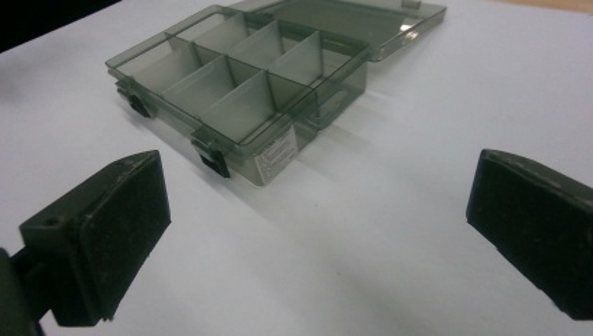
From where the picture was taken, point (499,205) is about 3 inches away.
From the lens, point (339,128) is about 9 inches away.
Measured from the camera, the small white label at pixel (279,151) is 8 inches away.
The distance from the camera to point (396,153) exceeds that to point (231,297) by 2 inches.
